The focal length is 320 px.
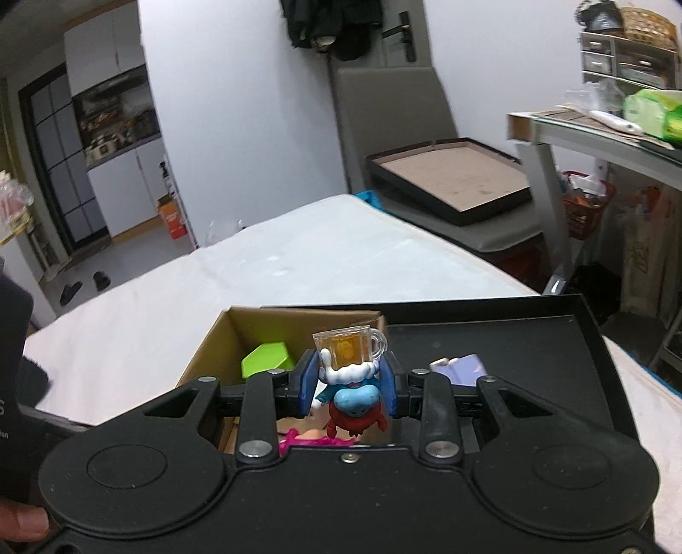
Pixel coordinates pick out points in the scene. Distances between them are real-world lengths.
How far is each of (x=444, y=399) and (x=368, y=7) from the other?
1.37 m

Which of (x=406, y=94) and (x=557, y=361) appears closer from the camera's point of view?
(x=557, y=361)

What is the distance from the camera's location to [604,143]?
0.776ft

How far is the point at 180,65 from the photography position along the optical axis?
104.6cm

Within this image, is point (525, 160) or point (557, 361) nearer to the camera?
point (557, 361)

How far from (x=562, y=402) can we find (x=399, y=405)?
0.25m

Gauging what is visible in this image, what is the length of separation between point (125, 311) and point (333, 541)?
0.63 meters

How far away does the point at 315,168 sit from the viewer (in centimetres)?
163.1

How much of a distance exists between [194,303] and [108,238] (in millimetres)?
2764

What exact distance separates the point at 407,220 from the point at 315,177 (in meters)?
1.12

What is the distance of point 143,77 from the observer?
1.86m

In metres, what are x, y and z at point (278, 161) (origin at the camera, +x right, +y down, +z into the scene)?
(-0.360, -0.603, 1.515)

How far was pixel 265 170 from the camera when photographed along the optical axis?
1.50 m

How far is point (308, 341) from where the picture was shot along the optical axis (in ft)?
0.93

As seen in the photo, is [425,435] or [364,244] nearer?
[425,435]

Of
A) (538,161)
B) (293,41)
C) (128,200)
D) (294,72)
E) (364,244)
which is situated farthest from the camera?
(128,200)

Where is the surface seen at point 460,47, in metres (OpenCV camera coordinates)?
(0.342, -0.720, 0.744)

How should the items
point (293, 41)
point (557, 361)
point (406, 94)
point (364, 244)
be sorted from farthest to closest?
point (293, 41)
point (406, 94)
point (364, 244)
point (557, 361)

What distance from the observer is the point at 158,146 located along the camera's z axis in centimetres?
203.6

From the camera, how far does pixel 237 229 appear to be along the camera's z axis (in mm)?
1435

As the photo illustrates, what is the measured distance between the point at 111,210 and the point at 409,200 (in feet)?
8.31

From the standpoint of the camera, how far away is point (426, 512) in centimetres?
4.0

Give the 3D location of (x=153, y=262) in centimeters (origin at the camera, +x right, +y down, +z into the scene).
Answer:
(-125.1, -11.0, 174.9)
